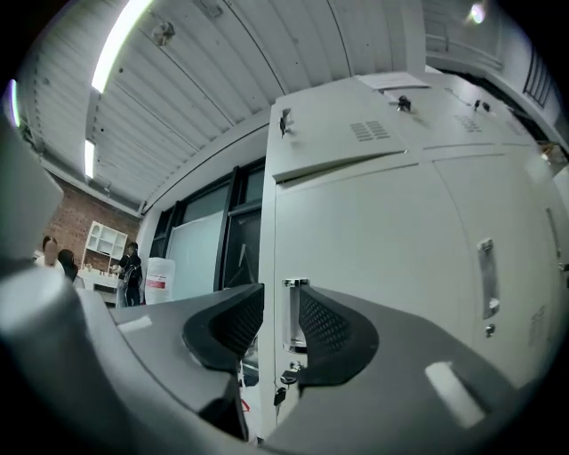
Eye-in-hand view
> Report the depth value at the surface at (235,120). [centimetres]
135.1 centimetres from the camera.
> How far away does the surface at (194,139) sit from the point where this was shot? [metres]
The surface at (194,139) sits about 1.497 metres away.
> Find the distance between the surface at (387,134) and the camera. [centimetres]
Close to 18.9 centimetres.
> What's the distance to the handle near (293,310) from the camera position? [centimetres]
16.8 centimetres.
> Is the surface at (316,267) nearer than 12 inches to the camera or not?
yep
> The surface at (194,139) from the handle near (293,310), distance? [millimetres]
My estimate is 2266 millimetres.
